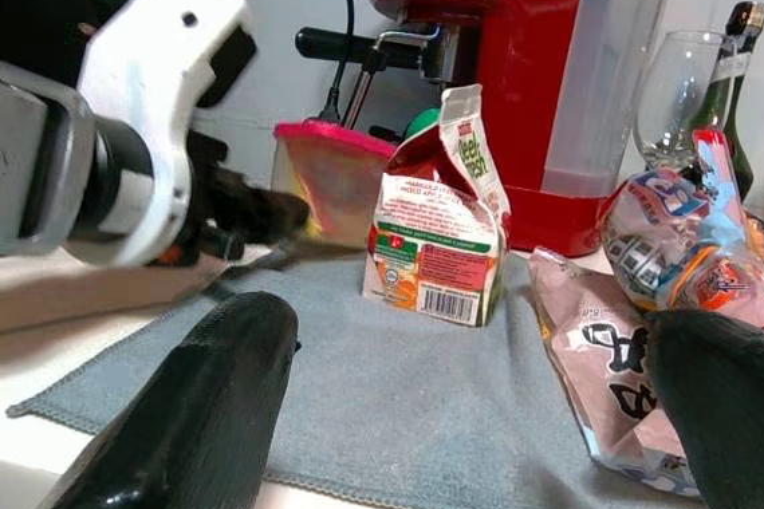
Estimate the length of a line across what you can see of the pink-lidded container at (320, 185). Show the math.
True span ≈ 6.6 cm
Edges: (305, 233), (339, 126)
Span in pixels = √((339 − 305)² + (233 − 126)²) = 112 px
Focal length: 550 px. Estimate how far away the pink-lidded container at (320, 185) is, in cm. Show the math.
Distance from the camera = focal length × true span / span in pixels = 550 × 6.6 / 112 = 32.4 cm
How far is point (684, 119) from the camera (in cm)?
53.8
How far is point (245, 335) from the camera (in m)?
0.079
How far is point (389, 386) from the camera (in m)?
0.201
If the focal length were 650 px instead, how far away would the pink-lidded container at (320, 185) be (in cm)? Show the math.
Distance from the camera = focal length × true span / span in pixels = 650 × 6.6 / 112 = 38.3 cm
